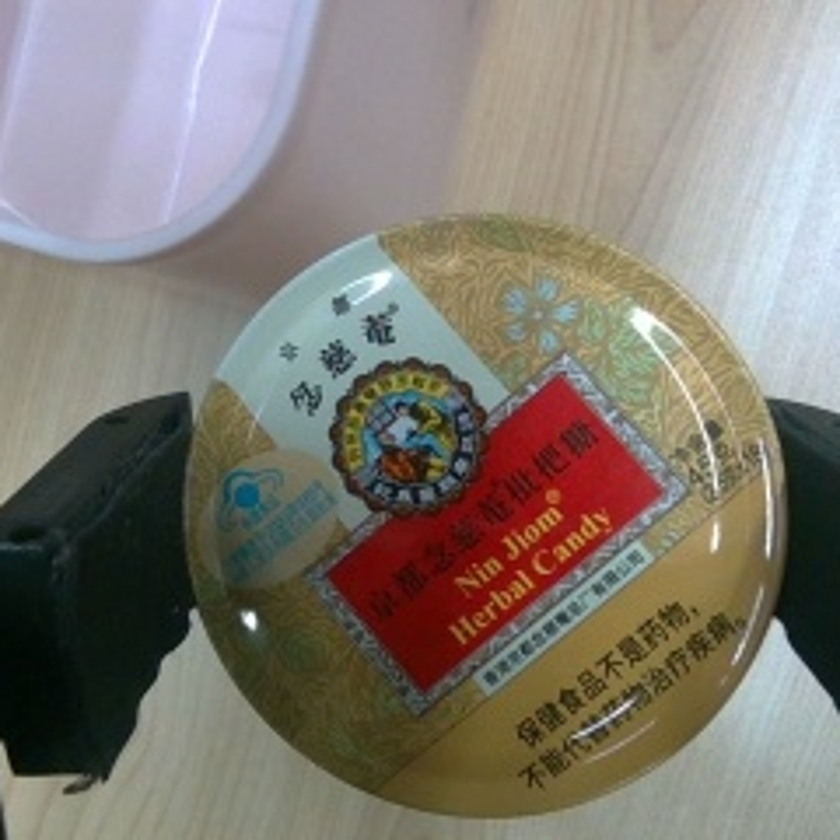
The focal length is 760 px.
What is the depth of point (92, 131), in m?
0.234
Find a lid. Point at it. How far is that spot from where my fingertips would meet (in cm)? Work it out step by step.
Where the fingertips would meet: pixel (464, 471), depth ≈ 11.4 cm
Lid: pixel (488, 509), depth ≈ 8.3 cm
Forward = object depth - fingertip depth = 8.3 - 11.4 = -3.1 cm
Right of the fingertips ≈ 0.0 cm
Down from the fingertips ≈ 0.2 cm
Total distance = √(forward² + right² + down²) = √((-3.1)² + 0.0² + 0.2²) = 3.1 cm
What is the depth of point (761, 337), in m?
0.202
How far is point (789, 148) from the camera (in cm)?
20.0
